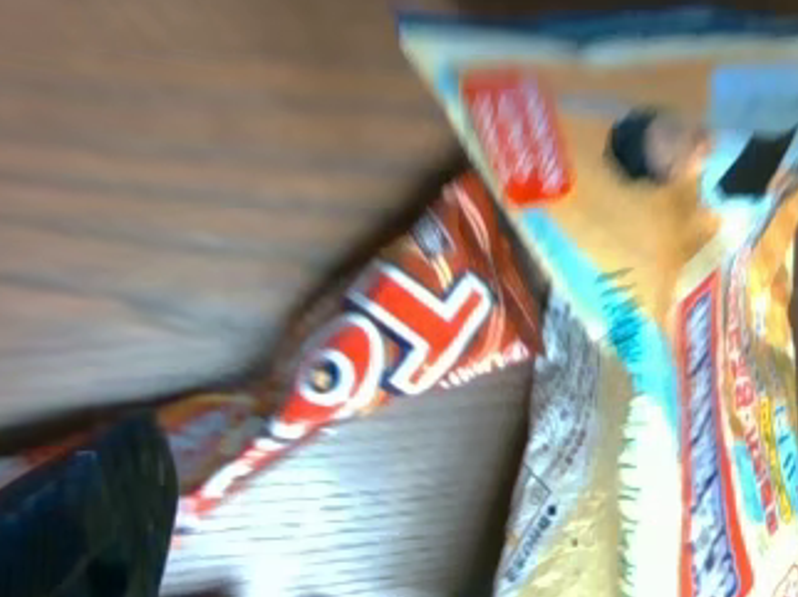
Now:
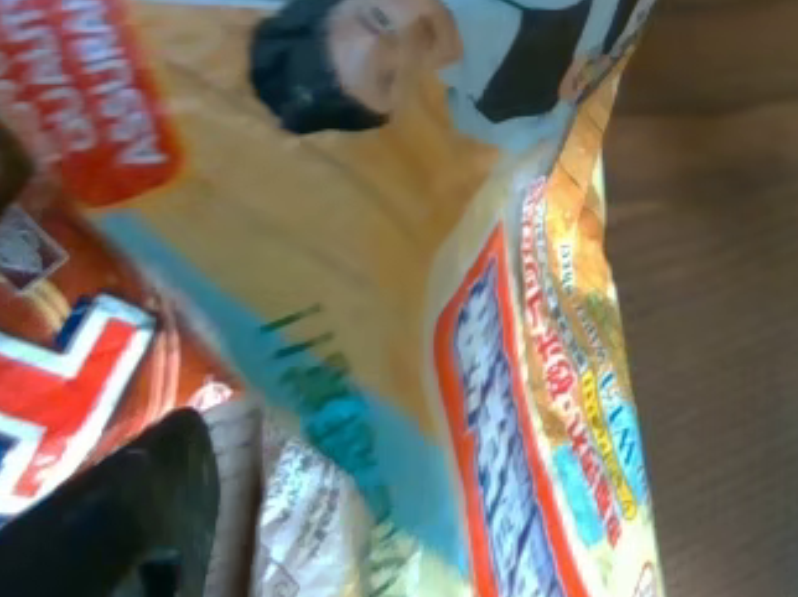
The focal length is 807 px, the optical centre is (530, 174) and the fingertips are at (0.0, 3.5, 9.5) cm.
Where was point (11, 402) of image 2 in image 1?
[415, 324]
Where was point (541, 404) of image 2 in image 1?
[729, 406]
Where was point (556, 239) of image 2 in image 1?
[753, 295]
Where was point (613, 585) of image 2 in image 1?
[767, 560]
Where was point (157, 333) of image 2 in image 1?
[493, 303]
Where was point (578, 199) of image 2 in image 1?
[773, 270]
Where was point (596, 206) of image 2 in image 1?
[785, 280]
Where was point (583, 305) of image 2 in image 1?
[767, 350]
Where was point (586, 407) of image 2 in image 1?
[761, 423]
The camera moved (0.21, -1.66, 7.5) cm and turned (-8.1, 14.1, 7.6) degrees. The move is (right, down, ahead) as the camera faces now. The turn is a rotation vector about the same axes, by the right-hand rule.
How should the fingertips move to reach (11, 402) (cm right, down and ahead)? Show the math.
In image 1: (415, 324)
Lens distortion: small
With the camera's turn undone = (415, 324) rotated by (8.1, -14.1, -7.6) degrees = (220, 242)
Disparity in x = 220 − 11 = 209 px
Pixels from centre = 220 − 530 = -310 px
Depth = (focal length × move right − pixels from centre × move ahead) ÷ disparity = (807 × 0.21 − (-310) × 7.5) ÷ 209 = (169.47 − (-2325)) ÷ 209 = 2494.47 ÷ 209 = 11.9 cm
Right of the camera ≈ -7.8 cm
Down from the camera ≈ 3.4 cm
From the fingertips = (right, down, depth) − fingertips = (-7.8, 3.4, 11.9) − (0.0, 3.5, 9.5) = (-7.8, -0.1, 2.4) cm
Between the fingers? no
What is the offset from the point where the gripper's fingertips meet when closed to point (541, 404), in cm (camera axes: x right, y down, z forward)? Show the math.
In image 1: (729, 406)
Lens distortion: small
With the camera's turn undone = (729, 406) rotated by (8.1, -14.1, -7.6) degrees = (544, 267)
Disparity in y = 267 − 404 = -137 px
Pixels from centre = 267 − 174 = 93 px
Depth = (focal length × move down − pixels from centre × move ahead) ÷ disparity = (807 × (-1.66) − 93 × 7.5) ÷ (-137) = (-1339.62 − 697.5) ÷ (-137) = -2037.12 ÷ (-137) = 14.9 cm
Right of the camera = (x − centre x) × depth ÷ focal length = (541 − 530) × 14.9 ÷ 807 = 0.2 cm
Down from the camera = (y − centre y) × depth ÷ focal length = (404 − 174) × 14.9 ÷ 807 = 4.2 cm
From the fingertips = (right, down, depth) − fingertips = (0.2, 4.2, 14.9) − (0.0, 3.5, 9.5) = (0.2, 0.7, 5.4) cm
Between the fingers? no
